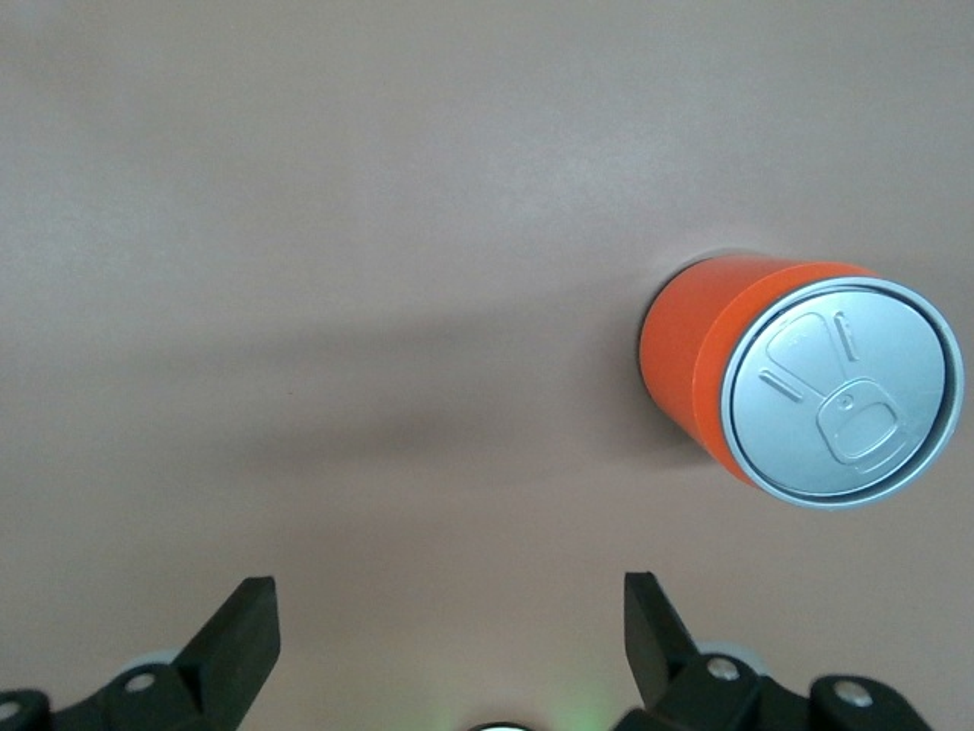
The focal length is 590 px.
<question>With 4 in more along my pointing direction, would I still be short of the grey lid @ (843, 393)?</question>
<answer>Yes</answer>
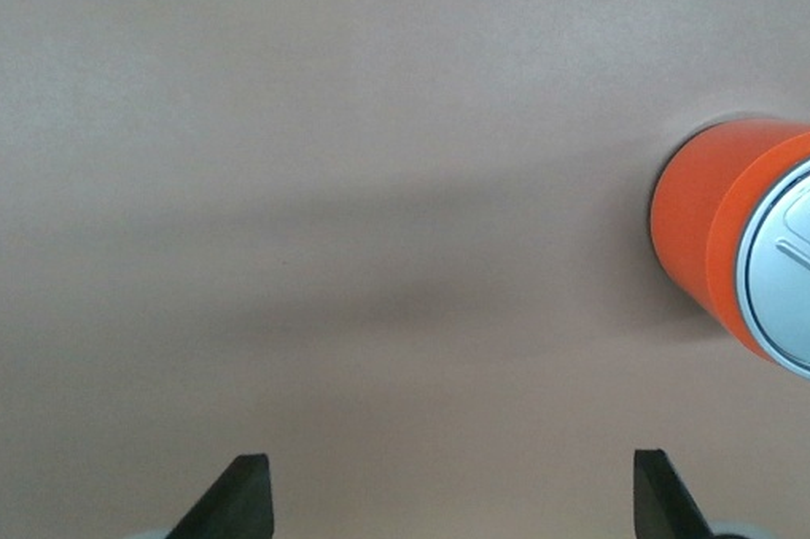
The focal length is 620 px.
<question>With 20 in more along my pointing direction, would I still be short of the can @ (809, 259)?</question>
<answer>No</answer>
